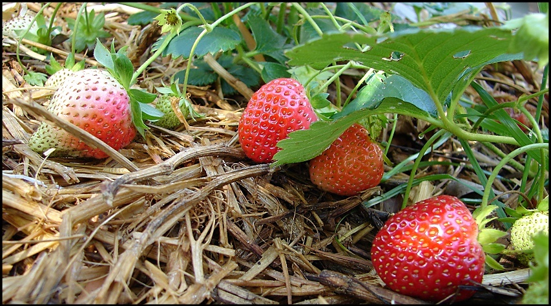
Query: More than 0.4 m between the camera and the ripe red strawberry seen at <430, 250>? Write 1 for yes and 0 for no.
Result: 0
Query: Where along the depth axis is the pale pink unripe strawberry seen at <88, 114>, counting from the camera? I need it in m. Number only.
Result: 0.221
Query: Looking at this photo, what's the depth of the serrated green leaf seen at <411, 54>? I need it in m. Number only.
Result: 0.199
